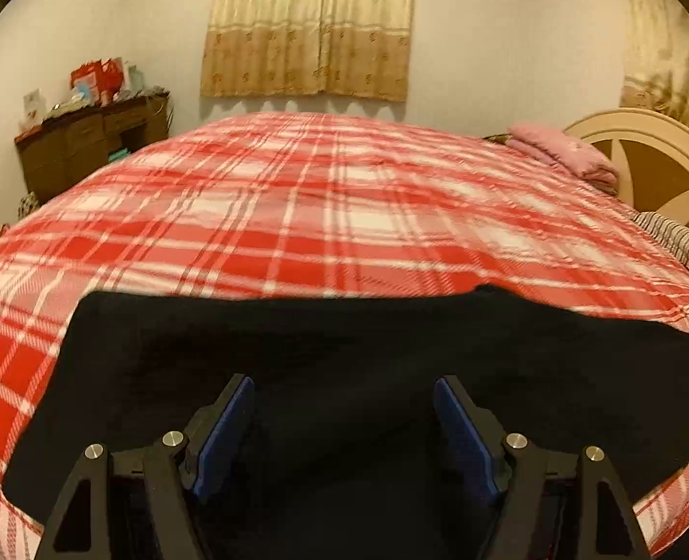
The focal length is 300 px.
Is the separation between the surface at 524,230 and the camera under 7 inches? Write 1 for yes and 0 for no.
0
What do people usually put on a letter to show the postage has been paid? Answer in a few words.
A postage stamp
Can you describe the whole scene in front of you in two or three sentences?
I see a bedroom with a large bed covered in red and white plaid fabric, and a piece of black fabric spread out in front of my two gripper jaws. Folded pink bedding lies near the curved headboard on the right. Along the back are light walls with patterned curtains, and a dark wooden desk with items on it stands on the left.
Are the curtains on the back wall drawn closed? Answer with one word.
Yes
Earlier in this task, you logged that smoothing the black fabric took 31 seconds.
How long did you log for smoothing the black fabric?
31 seconds
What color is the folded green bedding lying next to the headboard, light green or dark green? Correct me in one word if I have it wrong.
Pink
